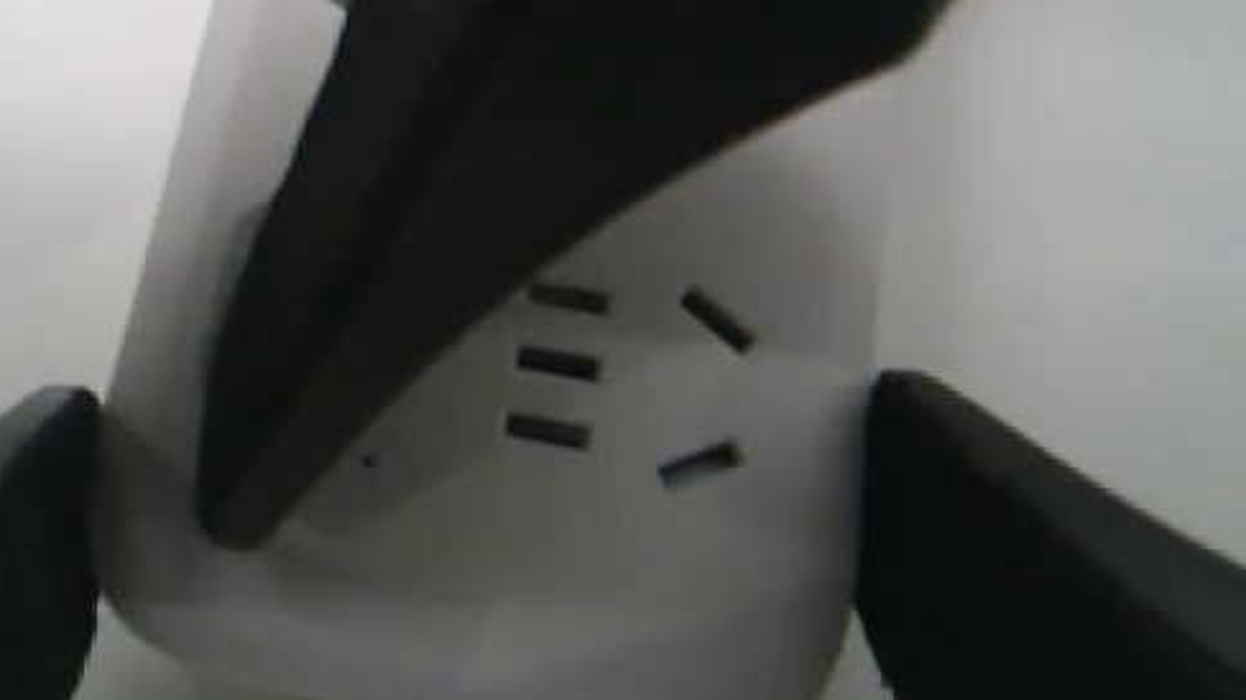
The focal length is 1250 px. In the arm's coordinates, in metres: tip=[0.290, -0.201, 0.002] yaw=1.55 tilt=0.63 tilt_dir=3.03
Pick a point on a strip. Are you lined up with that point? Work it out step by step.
Strip: pixel (499, 578)
Going straight down, the gripper lands at: (485, 520)
Offset right in the image ≈ 0.000 m
Offset up in the image ≈ -0.005 m
Image right, in the arm's axes = (cos(yaw), sin(yaw)) = (cos(1.55), sin(1.55)) = (0.021, 1.000)
Image up, in the arm's axes = (-sin(yaw), cos(yaw)) = (-1.000, 0.021)
Move = offset right × image right + offset up × image up = 0.000 × (0.021, 1.000) + (-0.005) × (-1.000, 0.021) = (0.005, 0.000) m
Goal = tip + move = (0.290, -0.201) + (0.005, 0.000) = (0.295, -0.201) m
Length of the move = √(0.005² + 0.000²) = 0.005 m
Lined up (within 0.02 m)? 0.005 < 0.02, so yes
